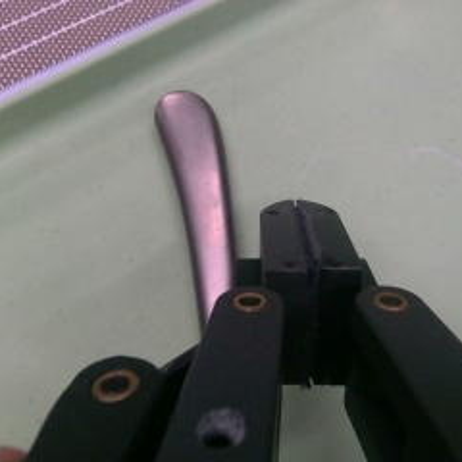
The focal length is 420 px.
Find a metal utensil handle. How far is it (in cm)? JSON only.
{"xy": [199, 183], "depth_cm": 12.4}
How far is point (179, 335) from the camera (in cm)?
11.2
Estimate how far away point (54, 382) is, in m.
0.107
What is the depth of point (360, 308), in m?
0.071
